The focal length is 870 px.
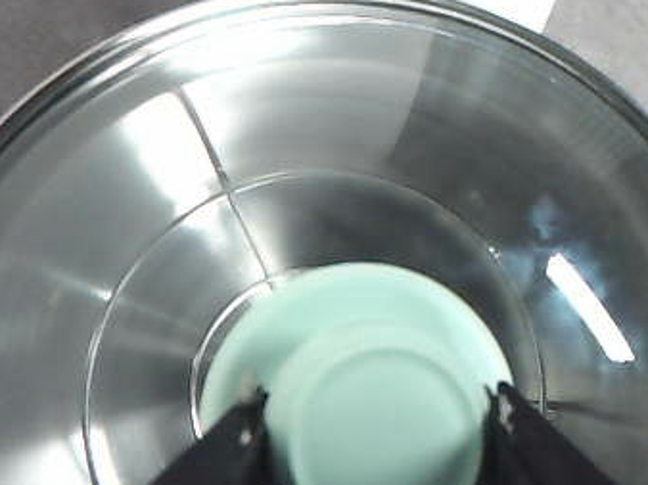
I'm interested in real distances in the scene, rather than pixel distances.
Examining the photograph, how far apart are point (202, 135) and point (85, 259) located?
0.034m

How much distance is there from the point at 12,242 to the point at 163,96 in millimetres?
38

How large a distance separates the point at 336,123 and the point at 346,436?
82 mm

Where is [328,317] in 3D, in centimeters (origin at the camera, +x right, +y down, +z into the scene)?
(0.1, 1.0, 12.2)

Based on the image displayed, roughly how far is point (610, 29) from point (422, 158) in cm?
17.4

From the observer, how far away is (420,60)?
166 millimetres

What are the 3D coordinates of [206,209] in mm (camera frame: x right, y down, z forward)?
(-25, -7, 184)

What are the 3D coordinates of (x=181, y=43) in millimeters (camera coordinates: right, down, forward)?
(-26, -36, 158)

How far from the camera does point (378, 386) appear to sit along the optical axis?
11.2 centimetres

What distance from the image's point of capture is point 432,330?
120 millimetres

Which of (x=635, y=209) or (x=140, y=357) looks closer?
(x=635, y=209)

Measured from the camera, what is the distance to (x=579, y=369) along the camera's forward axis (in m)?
0.176

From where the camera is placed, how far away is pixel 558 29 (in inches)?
12.48

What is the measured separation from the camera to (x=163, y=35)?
0.156 meters

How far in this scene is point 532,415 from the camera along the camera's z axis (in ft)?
0.356

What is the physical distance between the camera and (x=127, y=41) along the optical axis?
0.509 ft

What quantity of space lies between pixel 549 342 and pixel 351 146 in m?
0.058

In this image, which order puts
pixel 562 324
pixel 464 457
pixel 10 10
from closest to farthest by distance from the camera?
pixel 464 457 < pixel 562 324 < pixel 10 10

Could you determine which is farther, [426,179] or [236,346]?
[426,179]

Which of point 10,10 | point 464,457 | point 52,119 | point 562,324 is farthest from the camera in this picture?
point 10,10

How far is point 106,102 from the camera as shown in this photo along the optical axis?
0.523ft

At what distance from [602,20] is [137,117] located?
0.710 ft

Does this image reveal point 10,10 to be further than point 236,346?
Yes
